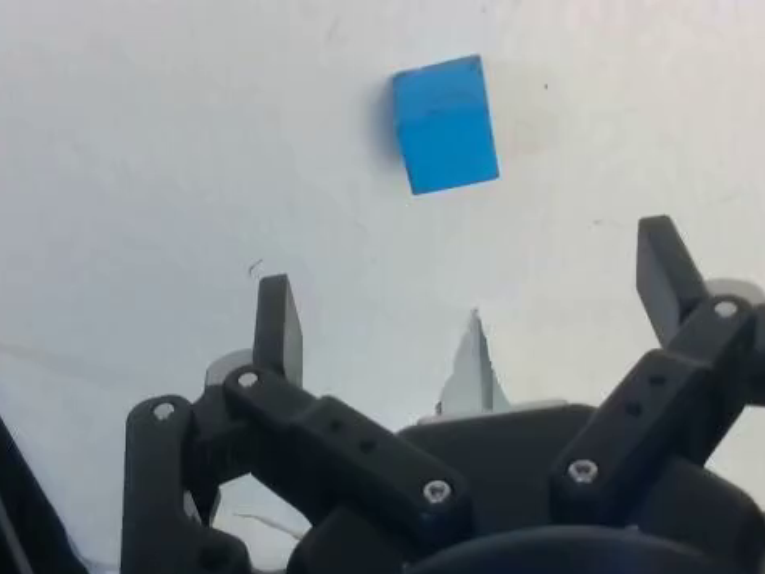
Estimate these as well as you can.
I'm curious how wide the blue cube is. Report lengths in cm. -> 4.8 cm
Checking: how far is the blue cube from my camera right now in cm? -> 51.9 cm
